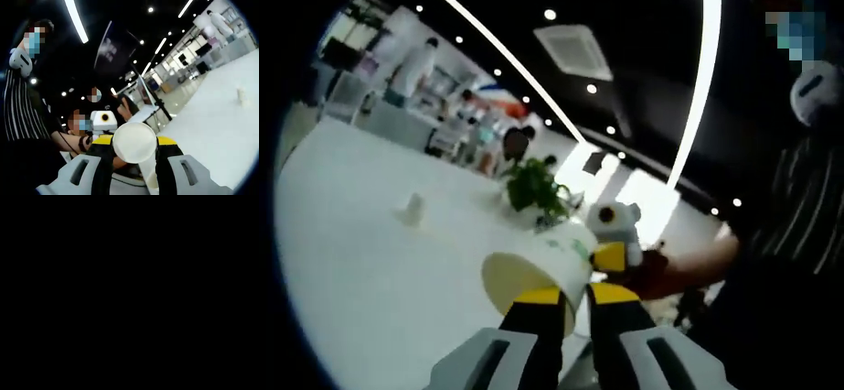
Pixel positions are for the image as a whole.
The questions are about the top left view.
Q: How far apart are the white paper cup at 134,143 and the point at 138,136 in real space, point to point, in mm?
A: roughly 9 millimeters
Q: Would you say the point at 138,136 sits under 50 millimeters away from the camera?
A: no
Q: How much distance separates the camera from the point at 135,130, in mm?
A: roughly 99 millimeters
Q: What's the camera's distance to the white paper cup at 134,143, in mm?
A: roughly 89 millimeters
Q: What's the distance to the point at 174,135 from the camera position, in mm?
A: roughly 391 millimeters
